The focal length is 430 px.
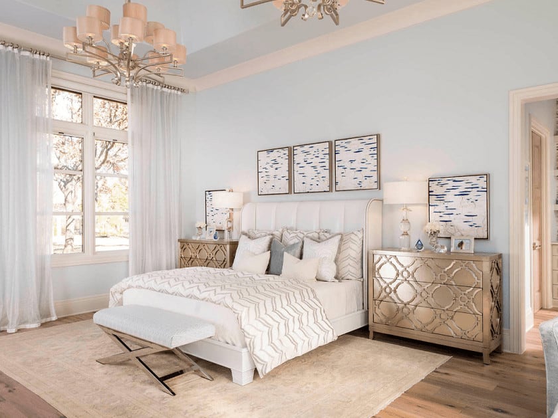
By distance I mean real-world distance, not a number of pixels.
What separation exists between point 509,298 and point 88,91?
17.0 feet

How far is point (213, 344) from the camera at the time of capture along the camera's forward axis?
315cm

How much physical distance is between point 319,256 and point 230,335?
1.44 meters

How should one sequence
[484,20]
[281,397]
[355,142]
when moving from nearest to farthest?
1. [281,397]
2. [484,20]
3. [355,142]

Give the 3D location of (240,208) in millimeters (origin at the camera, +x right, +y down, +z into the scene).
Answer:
(-509, -9, 5725)

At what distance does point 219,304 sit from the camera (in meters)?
3.19

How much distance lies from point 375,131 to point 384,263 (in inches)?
55.8

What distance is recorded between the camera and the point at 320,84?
493cm

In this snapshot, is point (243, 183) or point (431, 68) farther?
point (243, 183)

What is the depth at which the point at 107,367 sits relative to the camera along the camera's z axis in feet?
11.0

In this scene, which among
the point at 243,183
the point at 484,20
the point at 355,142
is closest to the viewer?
the point at 484,20

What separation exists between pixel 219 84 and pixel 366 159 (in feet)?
8.59

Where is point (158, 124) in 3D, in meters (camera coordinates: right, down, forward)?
(-1.65, -1.16, 5.94)

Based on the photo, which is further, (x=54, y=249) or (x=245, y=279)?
(x=54, y=249)

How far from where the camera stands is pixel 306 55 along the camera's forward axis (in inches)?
198

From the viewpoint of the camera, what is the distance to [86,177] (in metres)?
5.42

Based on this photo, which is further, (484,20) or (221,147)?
(221,147)

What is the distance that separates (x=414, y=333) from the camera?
12.3ft

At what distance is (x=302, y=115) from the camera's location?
5118 millimetres

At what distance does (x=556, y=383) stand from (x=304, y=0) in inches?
157

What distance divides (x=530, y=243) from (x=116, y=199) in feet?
16.4

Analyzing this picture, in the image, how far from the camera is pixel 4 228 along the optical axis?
449cm

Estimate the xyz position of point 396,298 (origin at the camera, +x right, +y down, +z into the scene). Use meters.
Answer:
(1.06, 0.81, 3.88)
